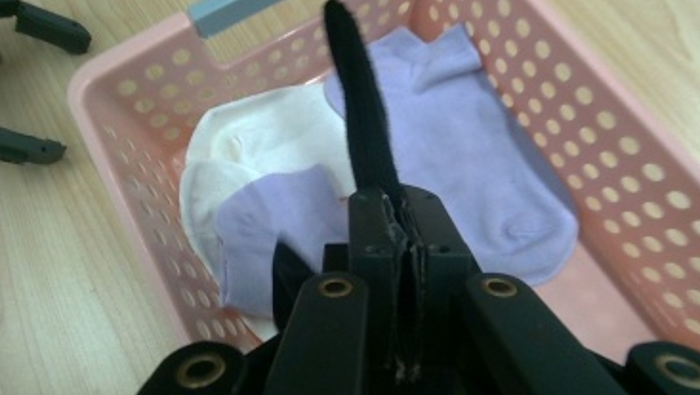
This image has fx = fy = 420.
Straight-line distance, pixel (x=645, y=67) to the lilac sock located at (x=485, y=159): 0.13 m.
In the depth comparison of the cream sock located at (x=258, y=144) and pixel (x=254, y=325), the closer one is pixel (x=254, y=325).
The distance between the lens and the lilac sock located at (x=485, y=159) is 0.25 m.
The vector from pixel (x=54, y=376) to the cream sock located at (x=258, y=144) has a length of 0.17 m.
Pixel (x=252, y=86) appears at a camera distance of 0.25 m.
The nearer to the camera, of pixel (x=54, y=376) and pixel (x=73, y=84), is pixel (x=73, y=84).
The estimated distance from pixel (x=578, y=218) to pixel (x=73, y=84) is 0.27 m.
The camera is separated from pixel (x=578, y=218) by 0.23 m.
